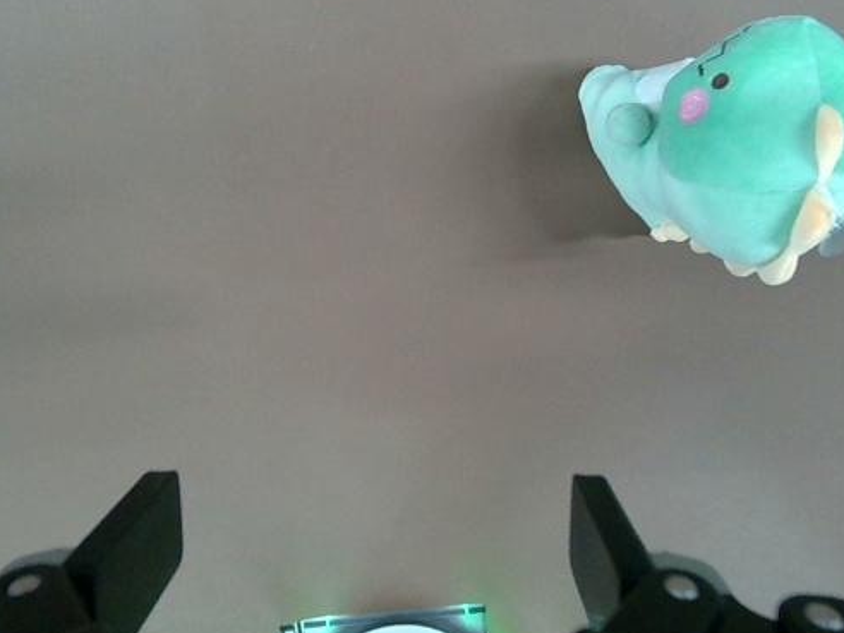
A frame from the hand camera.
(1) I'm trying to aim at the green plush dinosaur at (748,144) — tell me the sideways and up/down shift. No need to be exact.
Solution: Right: 16 cm; up: 9 cm.
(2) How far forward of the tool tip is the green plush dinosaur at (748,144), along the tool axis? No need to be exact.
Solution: 16 cm.
